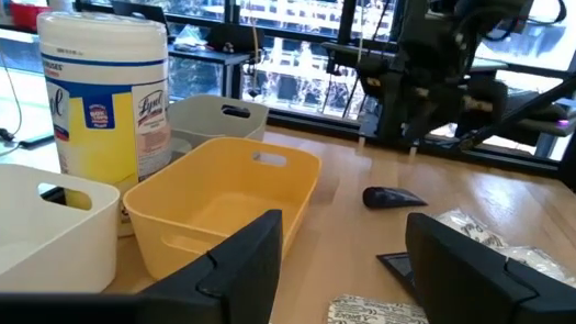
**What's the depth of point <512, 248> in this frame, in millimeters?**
376

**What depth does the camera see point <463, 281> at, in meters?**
0.071

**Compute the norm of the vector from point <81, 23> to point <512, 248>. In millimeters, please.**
475

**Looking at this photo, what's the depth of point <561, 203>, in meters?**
0.570

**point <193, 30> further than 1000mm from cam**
yes

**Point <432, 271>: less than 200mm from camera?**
yes

